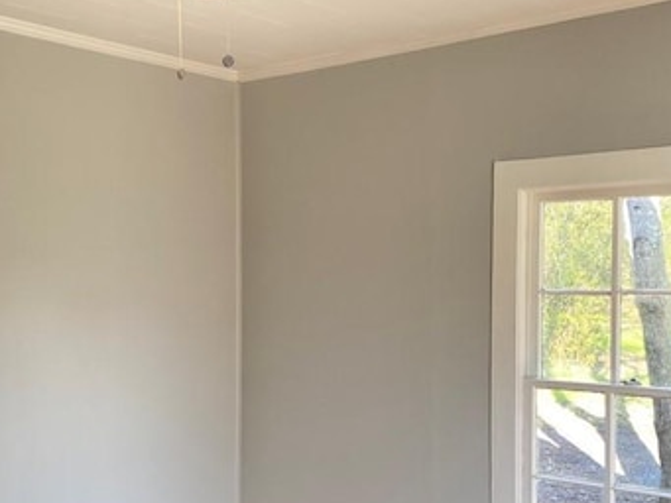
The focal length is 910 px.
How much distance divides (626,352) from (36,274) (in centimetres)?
223

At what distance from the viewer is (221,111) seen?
14.0ft

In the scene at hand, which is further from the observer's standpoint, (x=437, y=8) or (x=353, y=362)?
(x=353, y=362)

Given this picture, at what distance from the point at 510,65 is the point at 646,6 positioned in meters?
0.53

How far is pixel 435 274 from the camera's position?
3.62 m

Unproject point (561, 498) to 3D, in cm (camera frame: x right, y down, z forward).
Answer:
(84, 91, 330)

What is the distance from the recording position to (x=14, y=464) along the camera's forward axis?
11.3 feet

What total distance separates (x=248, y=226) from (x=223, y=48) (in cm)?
85

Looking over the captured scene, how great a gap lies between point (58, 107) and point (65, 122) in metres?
0.07

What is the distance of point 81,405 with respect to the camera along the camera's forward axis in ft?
12.0

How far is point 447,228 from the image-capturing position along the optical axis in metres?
3.60

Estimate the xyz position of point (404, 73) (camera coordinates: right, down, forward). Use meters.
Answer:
(0.28, -0.72, 3.75)

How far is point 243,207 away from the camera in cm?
430

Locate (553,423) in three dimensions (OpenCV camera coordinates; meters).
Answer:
(0.81, 0.64, 3.33)

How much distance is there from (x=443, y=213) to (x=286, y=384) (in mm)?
1108

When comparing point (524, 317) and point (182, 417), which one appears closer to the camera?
point (524, 317)

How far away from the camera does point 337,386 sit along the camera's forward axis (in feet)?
12.9

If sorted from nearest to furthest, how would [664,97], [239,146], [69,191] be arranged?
1. [664,97]
2. [69,191]
3. [239,146]

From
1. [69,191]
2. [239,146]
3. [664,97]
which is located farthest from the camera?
[239,146]

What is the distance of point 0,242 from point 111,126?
692 mm

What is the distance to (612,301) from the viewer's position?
126 inches

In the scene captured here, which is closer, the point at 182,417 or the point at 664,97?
the point at 664,97

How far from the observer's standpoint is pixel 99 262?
147 inches
